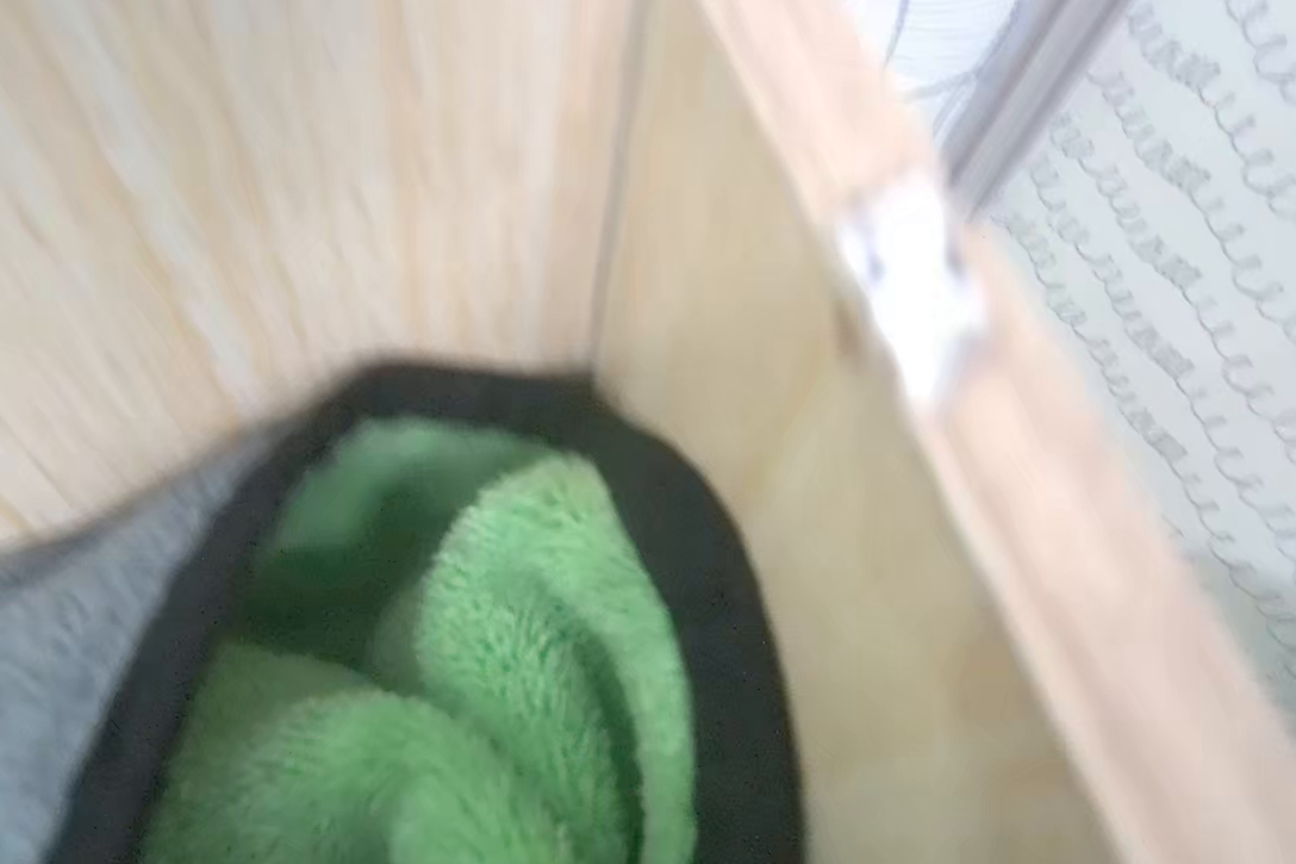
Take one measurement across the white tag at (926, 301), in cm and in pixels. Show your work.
Physical size ≈ 1.3 cm
Endpoints: (877, 196), (958, 370)
Size in pixels = √((958 - 877)² + (370 - 196)²) = 192 px
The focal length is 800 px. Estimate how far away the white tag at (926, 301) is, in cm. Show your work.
Depth = focal length · physical size / size in pixels = 800 · 1.3 / 192 = 5.4 cm
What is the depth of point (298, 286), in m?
0.09
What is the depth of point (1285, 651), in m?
0.37
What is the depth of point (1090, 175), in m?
0.41
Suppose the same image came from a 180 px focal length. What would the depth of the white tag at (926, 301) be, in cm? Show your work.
Depth = focal length · physical size / size in pixels = 180 · 1.3 / 192 = 1.2 cm
